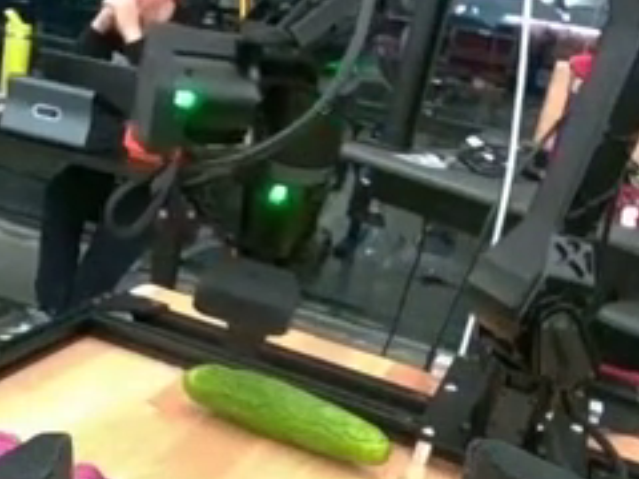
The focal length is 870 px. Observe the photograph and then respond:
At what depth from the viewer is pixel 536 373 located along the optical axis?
638mm

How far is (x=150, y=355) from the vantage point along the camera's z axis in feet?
2.65

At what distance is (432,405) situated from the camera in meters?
0.73

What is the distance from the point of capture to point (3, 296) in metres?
2.93

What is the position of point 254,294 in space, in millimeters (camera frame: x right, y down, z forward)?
(-45, 36, 571)

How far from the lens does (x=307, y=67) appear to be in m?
0.56

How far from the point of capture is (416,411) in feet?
2.56

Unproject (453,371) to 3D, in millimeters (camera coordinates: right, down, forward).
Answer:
(106, 108, 714)

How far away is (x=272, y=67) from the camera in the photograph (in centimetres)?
56.0

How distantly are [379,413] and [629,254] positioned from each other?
0.38 metres

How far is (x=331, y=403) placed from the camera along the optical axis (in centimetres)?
76.6

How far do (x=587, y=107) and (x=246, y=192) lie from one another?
0.25m

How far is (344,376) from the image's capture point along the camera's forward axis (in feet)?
2.65

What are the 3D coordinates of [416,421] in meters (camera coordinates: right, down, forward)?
(0.081, 0.157, 0.748)

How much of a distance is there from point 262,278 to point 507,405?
219 millimetres
